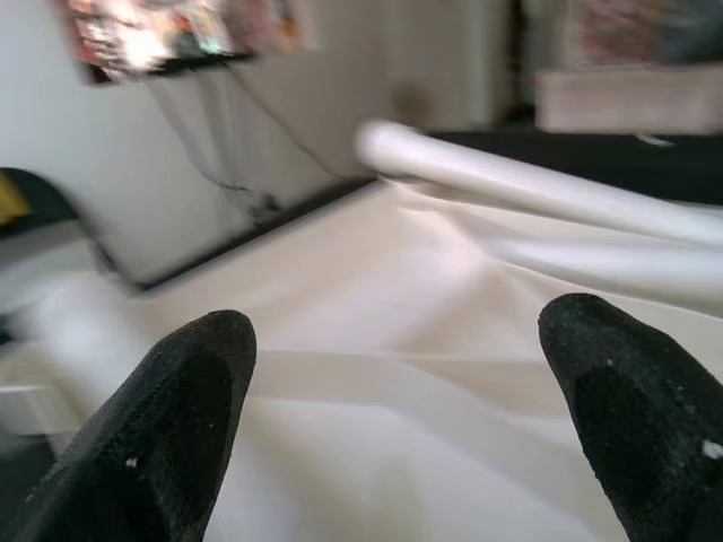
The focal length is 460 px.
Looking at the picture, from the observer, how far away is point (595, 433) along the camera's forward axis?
0.255 ft

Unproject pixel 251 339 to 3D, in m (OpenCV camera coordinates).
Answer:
(-0.024, 0.015, 0.096)

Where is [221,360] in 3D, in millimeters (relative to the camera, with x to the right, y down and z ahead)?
(-25, 16, 78)

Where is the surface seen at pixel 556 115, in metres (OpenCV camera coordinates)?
(0.440, -0.356, 1.041)

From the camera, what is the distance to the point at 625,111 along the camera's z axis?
3.173ft

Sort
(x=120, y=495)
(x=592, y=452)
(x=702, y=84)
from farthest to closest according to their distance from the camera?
(x=702, y=84), (x=592, y=452), (x=120, y=495)

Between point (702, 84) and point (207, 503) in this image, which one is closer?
point (207, 503)

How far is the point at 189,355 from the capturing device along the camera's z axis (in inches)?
2.81

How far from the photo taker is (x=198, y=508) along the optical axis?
0.228ft

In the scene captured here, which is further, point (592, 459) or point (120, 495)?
point (592, 459)

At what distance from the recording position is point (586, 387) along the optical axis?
80mm

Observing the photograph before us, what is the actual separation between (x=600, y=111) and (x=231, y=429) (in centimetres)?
112.1

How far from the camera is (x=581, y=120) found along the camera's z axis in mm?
1017

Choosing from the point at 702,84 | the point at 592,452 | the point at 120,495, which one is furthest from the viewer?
the point at 702,84

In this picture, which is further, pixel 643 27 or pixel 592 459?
pixel 643 27

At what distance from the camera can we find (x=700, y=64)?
88.3cm

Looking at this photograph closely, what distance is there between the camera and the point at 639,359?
6.9 centimetres

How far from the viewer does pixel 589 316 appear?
8.4 centimetres

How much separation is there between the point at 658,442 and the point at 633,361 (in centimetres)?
1.2

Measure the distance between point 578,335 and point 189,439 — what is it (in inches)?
2.74

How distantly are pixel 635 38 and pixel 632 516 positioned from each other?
1.12 m

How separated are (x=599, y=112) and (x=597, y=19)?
187 mm
